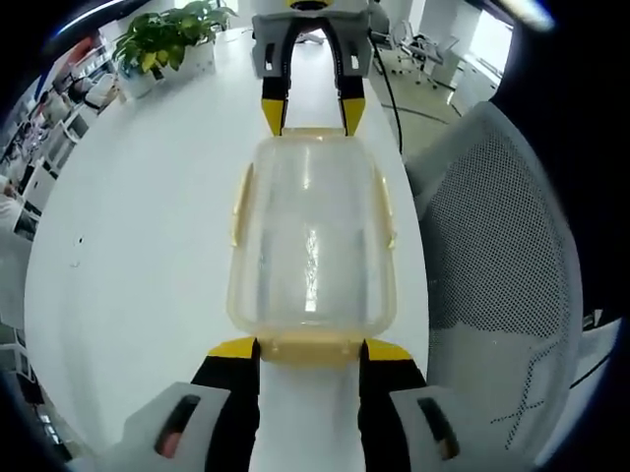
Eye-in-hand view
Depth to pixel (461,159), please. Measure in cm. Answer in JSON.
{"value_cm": 20.2}
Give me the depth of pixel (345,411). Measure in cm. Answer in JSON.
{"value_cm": 16.3}
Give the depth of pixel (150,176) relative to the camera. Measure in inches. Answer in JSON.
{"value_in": 10.4}
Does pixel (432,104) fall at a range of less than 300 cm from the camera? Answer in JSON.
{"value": true}
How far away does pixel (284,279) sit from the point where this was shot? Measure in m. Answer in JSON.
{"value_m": 0.176}
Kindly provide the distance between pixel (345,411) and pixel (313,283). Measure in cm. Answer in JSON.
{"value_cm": 14.5}
